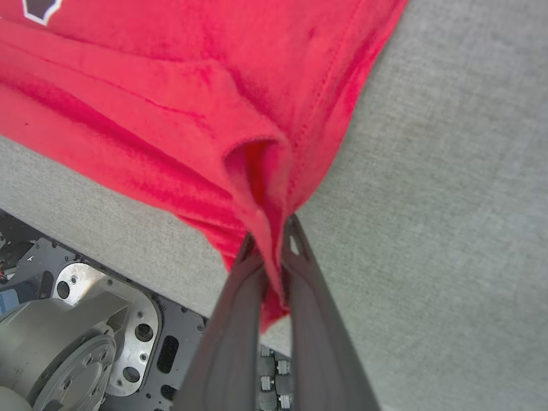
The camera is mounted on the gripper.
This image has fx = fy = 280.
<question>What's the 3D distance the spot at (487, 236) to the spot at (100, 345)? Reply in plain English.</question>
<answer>Roughly 40 centimeters.</answer>
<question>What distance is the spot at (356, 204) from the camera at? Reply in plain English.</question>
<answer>Roughly 12 centimeters from the viewpoint.</answer>
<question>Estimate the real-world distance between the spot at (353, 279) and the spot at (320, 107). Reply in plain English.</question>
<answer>8 centimeters</answer>
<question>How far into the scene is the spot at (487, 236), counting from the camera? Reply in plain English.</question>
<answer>Somewhere near 11 centimeters.</answer>
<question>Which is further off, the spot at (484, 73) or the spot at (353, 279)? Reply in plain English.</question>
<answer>It would be the spot at (353, 279).</answer>
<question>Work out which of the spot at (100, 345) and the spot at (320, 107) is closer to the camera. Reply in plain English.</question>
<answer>The spot at (320, 107) is nearer the lens.</answer>
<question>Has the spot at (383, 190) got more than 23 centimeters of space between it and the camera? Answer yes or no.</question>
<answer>no</answer>
